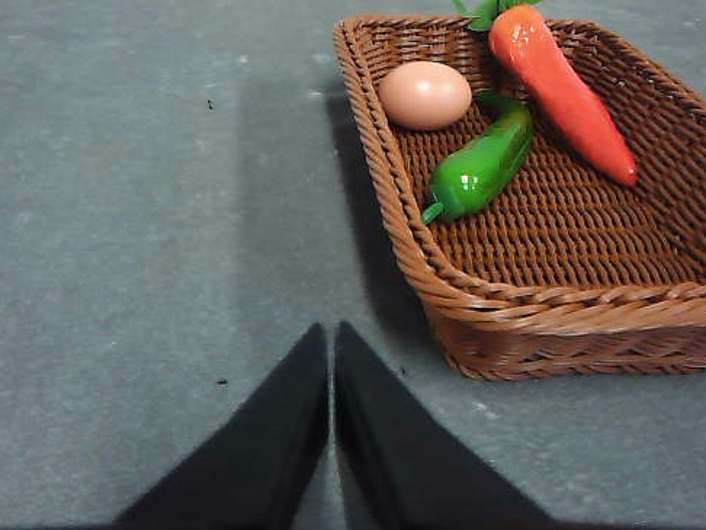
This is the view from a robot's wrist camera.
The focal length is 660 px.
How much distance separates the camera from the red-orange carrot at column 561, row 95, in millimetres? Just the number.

400

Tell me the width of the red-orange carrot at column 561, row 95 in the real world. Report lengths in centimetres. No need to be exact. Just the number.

3

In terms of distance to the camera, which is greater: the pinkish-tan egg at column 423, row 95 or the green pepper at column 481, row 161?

pinkish-tan egg

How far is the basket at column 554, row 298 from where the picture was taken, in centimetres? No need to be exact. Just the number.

22

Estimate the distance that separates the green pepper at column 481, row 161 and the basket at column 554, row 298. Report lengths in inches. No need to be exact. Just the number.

5

